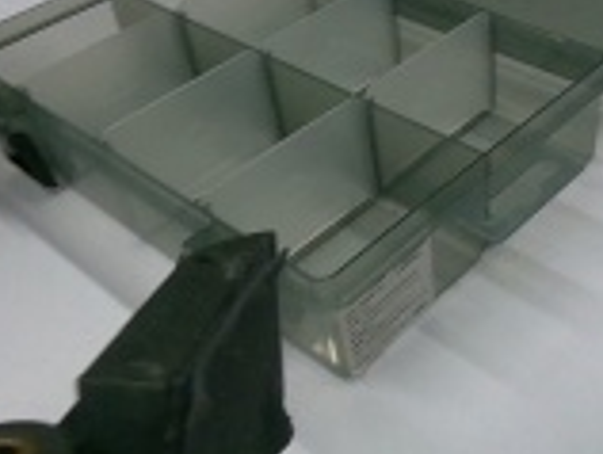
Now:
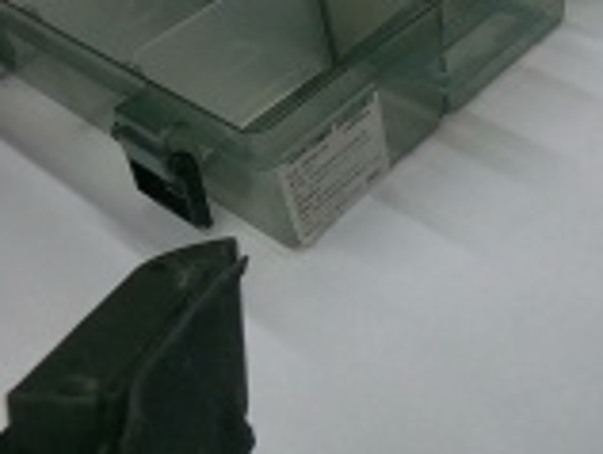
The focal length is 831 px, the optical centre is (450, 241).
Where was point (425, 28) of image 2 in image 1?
[475, 175]
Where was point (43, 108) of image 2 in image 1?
[102, 226]
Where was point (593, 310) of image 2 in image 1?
out of view
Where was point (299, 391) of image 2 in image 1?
out of view
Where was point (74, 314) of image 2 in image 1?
hidden
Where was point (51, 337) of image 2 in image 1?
out of view
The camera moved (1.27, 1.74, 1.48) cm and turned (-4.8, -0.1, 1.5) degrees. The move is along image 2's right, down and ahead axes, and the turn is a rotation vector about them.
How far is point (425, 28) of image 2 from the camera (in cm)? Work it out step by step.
In image 1: (475, 175)
Lens distortion: small
Without the rotation = (475, 175) rotated by (4.8, 0.1, -1.5) degrees = (474, 104)
Parallax in y = 104 - 28 = 76 px
Pixels from centre = 104 - 241 = -137 px
Depth = (focal length × move down - pixels from centre × move ahead) / parallax = (831 × 1.74 - (-137) × 1.48) / 76 = (1445.94 - (-202.76)) / 76 = 1648.7 / 76 = 21.7 cm
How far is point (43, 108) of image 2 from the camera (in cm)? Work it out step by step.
In image 1: (102, 226)
Lens distortion: small
Without the rotation = (102, 226) rotated by (4.8, 0.1, -1.5) degrees = (101, 165)
Parallax in x = 101 - 43 = 58 px
Pixels from centre = 101 - 450 = -349 px
Depth = (focal length × move right - pixels from centre × move ahead) / parallax = (831 × 1.27 - (-349) × 1.48) / 58 = (1055.37 - (-516.52)) / 58 = 1571.89 / 58 = 27.1 cm
